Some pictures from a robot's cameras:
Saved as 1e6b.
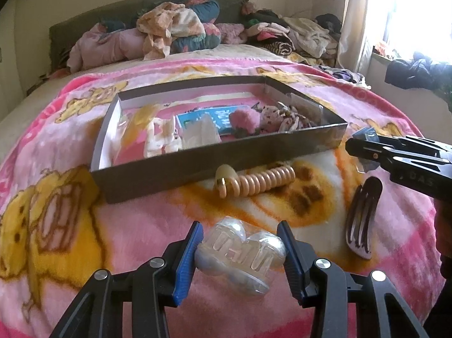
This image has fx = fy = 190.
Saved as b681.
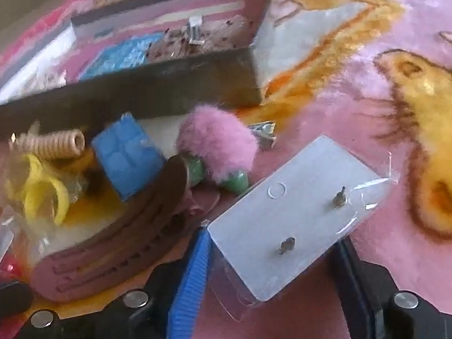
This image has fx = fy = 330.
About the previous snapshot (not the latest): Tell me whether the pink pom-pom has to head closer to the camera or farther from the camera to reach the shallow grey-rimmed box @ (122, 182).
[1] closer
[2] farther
1

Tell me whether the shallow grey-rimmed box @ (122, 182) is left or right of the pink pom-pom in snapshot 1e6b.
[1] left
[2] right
1

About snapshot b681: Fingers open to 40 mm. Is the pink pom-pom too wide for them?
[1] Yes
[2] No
2

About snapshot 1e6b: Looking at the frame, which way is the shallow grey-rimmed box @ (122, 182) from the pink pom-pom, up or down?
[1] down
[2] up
1

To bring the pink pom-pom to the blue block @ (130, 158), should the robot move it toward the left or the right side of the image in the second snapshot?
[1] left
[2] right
1

